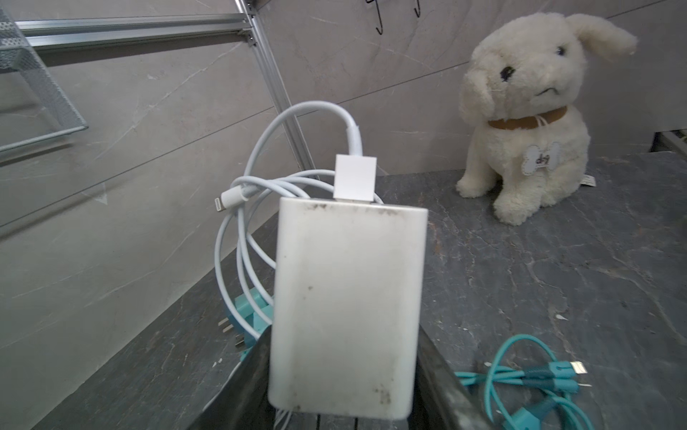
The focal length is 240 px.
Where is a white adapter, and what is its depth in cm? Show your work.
Location: (349, 248)
Endpoints: (275, 303), (419, 314)
Apparent size = √((419 − 275)² + (314 − 303)²) = 144 px
True size ≈ 4.2 cm
Depth = focal length × true size / apparent size = 240 × 4.2 / 144 = 7.0 cm
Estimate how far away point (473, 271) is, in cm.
28.7
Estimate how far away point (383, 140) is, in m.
0.618
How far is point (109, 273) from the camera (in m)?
0.402
